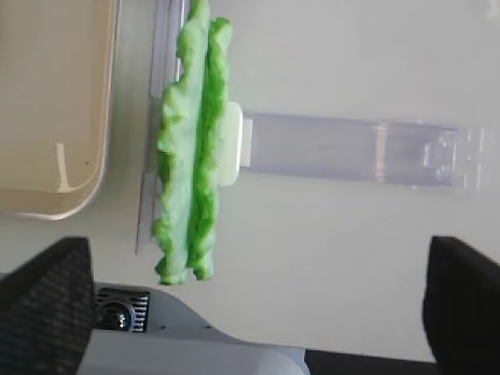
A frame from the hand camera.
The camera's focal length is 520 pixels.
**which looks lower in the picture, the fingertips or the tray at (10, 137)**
the fingertips

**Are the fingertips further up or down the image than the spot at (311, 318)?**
up

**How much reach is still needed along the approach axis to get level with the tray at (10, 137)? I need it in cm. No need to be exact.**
18 centimetres

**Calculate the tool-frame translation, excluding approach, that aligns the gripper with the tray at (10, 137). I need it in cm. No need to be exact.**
14 centimetres to the left and 3 centimetres down

